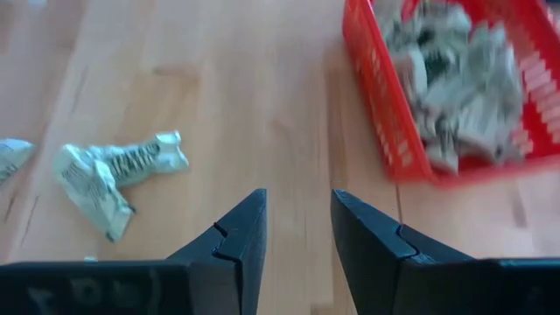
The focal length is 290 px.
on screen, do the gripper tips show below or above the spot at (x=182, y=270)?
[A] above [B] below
A

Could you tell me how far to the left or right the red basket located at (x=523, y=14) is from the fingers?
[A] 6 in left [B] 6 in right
B

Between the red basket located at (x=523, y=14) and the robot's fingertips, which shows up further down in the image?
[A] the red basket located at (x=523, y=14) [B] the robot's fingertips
B

